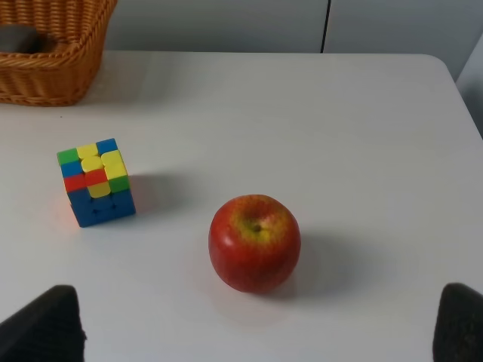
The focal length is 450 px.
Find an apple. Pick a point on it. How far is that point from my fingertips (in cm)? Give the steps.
Where the fingertips would meet: at (257, 300), depth: about 12.0 cm
Apple: at (253, 243), depth: about 35.0 cm
Ahead = object depth - fingertip depth = 35.0 - 12.0 = 23.0 cm
Right of the fingertips: about 0.6 cm
Down from the fingertips: about 1.5 cm
Straight-line distance = sqrt(ahead^2 + right^2 + down^2) = sqrt(23.0^2 + 0.6^2 + 1.5^2) = 23.1 cm
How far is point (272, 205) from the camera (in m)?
0.375
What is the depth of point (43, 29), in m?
0.653
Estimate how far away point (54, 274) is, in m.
0.411
